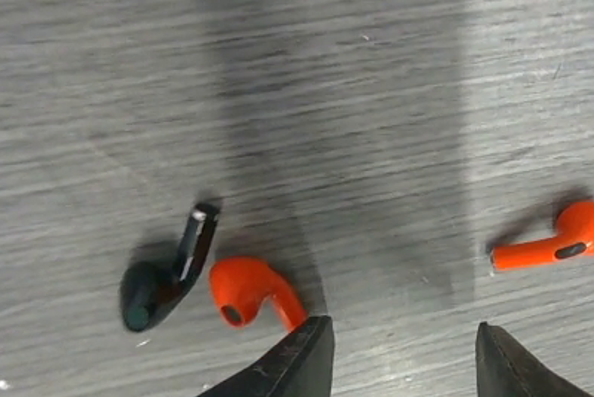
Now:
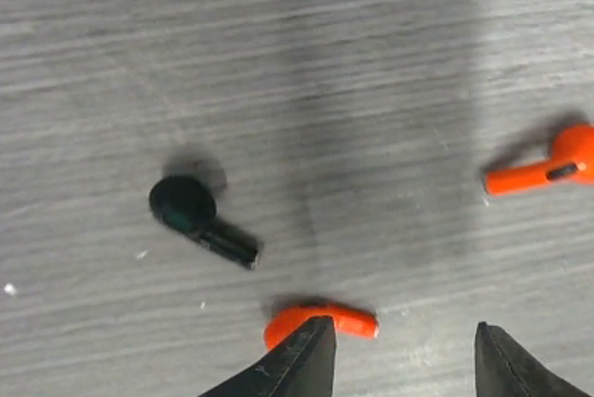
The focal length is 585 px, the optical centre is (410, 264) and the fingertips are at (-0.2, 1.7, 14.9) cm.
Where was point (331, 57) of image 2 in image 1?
[342, 148]
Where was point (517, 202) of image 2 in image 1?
[523, 272]
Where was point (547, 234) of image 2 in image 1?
[549, 298]
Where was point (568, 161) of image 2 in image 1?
[577, 241]
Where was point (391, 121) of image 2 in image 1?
[400, 204]
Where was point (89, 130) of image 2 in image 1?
[89, 228]
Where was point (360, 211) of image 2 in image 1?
[367, 289]
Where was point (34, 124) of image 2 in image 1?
[30, 225]
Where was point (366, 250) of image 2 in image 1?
[372, 324]
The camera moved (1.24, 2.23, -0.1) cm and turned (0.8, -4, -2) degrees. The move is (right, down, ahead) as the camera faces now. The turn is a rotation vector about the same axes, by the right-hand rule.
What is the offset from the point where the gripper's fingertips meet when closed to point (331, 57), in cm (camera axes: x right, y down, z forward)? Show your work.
Same point in image 1: (342, 148)
Lens distortion: small
Corrected for the turn = (342, 148) rotated by (-0.8, 4, 2) degrees = (387, 155)
Parallax in y = 155 - 57 = 98 px
Pixels from centre = 155 - 264 = -109 px
Depth = (focal length * move down - pixels from centre * move ahead) / parallax = (585 * 2.23 - (-109) * (-0.1)) / 98 = (1304.55 - 10.9) / 98 = 1293.65 / 98 = 13.2 cm
Right of the camera = (x - centre x) * depth / focal length = (331 - 410) * 13.2 / 585 = -1.8 cm
Down from the camera = (y - centre y) * depth / focal length = (57 - 264) * 13.2 / 585 = -4.7 cm
From the fingertips = (right, down, depth) - fingertips = (-1.8, -4.7, 13.2) - (-0.2, 1.7, 14.9) = (-1.6, -6.4, -1.7) cm
Between the fingers? no
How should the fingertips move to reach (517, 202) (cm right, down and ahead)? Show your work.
Same point in image 1: (523, 272)
Lens distortion: small
Corrected for the turn = (523, 272) rotated by (-0.8, 4, 2) degrees = (566, 285)
Parallax in y = 285 - 202 = 83 px
Pixels from centre = 285 - 264 = 21 px
Depth = (focal length * move down - pixels from centre * move ahead) / parallax = (585 * 2.23 - 21 * (-0.1)) / 83 = (1304.55 - (-2.1)) / 83 = 1306.65 / 83 = 15.7 cm
Right of the camera = (x - centre x) * depth / focal length = (517 - 410) * 15.7 / 585 = 2.9 cm
Down from the camera = (y - centre y) * depth / focal length = (202 - 264) * 15.7 / 585 = -1.7 cm
From the fingertips = (right, down, depth) - fingertips = (2.9, -1.7, 15.7) - (-0.2, 1.7, 14.9) = (3.1, -3.4, 0.8) cm
Between the fingers? no
